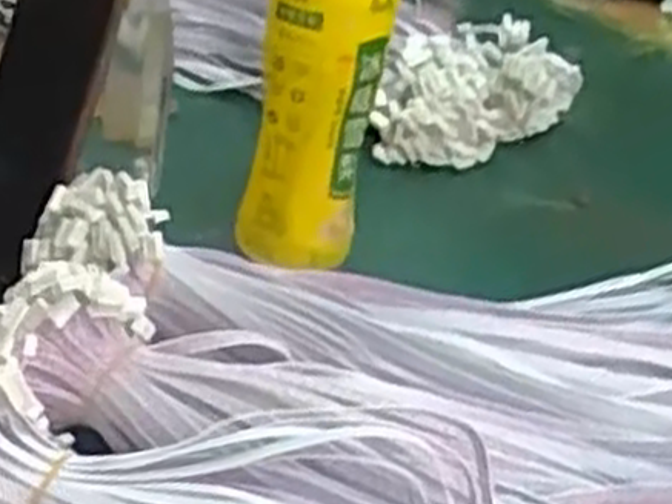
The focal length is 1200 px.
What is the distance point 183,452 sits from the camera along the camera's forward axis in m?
0.430

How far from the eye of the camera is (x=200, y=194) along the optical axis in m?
0.927

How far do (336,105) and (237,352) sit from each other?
0.562 feet

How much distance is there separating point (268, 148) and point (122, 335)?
0.181 meters

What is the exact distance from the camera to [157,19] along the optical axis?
0.656m

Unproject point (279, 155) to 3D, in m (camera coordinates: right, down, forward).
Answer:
(-0.030, -0.051, 0.643)

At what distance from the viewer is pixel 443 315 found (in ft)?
1.929

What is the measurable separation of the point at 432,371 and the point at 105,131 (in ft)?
1.150

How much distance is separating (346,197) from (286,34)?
4.07 inches

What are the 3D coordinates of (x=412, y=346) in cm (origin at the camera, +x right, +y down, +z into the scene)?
(3.2, 4.2, 55.3)

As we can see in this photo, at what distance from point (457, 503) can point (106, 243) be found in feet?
0.633

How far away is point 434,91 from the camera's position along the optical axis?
2.645ft

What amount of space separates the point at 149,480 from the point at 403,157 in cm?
42.8

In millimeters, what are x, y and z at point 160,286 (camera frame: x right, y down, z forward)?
(-81, 16, 557)

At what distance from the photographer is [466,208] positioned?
79.0 cm

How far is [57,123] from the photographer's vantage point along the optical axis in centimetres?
68.1

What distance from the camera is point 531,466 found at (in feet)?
1.617

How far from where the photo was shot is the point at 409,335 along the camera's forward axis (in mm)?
559
